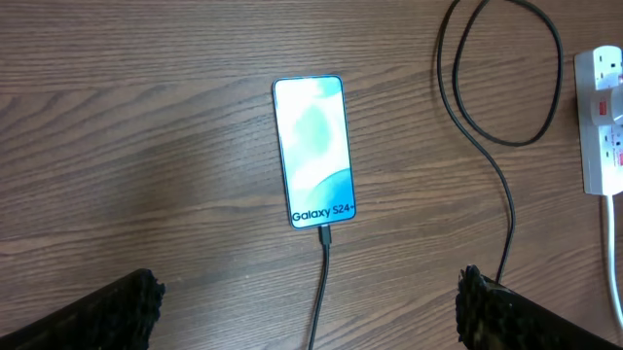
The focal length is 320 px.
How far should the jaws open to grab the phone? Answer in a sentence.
Width-wise, the phone comes in at 0.073 m.
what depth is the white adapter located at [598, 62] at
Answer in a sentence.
The white adapter located at [598, 62] has a depth from the camera of 0.422 m.
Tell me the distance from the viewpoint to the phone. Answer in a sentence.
Judging by eye, the phone is 0.332 m from the camera.
